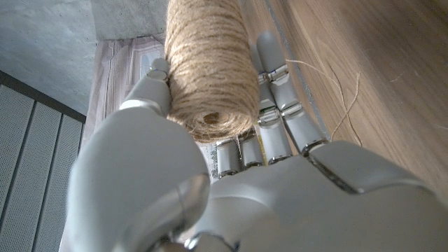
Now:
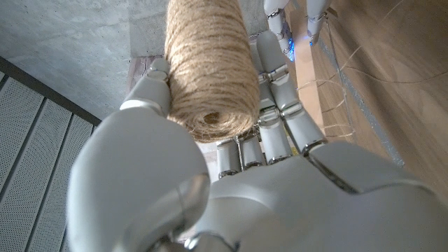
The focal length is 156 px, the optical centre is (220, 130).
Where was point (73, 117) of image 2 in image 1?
[36, 105]
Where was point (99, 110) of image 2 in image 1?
[67, 97]
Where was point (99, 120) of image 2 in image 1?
[70, 109]
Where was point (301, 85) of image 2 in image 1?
hidden
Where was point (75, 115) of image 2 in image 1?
[38, 103]
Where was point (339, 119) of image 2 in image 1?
hidden
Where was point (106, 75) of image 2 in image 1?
[70, 59]
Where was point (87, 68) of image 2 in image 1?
[47, 51]
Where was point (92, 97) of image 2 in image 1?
[57, 83]
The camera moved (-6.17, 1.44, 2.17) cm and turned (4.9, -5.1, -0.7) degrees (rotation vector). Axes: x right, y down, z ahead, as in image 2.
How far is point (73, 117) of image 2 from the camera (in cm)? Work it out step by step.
Match in image 1: (36, 105)
Lens distortion: small
With the camera's turn undone = (36, 105) rotated by (-4.9, 5.1, 0.7) degrees = (68, 118)
Parallax in x = 68 - 73 = -5 px, too small to triangulate
Depth by eye ≈ 125.1 cm
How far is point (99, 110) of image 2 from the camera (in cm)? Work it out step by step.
Match in image 1: (67, 97)
Lens distortion: small
With the camera's turn undone = (67, 97) rotated by (-4.9, 5.1, 0.7) degrees = (94, 111)
Parallax in x = 94 - 99 = -5 px, too small to triangulate
Depth by eye ≈ 138.2 cm
